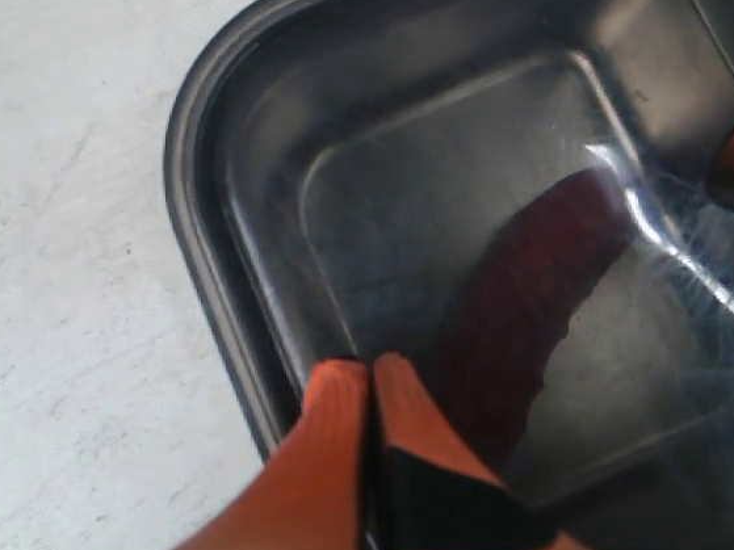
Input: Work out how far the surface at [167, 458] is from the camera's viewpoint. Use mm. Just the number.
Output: 188
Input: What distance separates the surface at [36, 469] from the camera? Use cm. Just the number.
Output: 18.9
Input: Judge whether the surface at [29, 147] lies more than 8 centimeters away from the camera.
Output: Yes.
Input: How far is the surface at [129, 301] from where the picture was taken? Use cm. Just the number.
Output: 19.1
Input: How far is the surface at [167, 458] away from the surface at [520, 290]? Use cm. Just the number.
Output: 11.1
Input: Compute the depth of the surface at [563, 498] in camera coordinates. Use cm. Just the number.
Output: 18.3
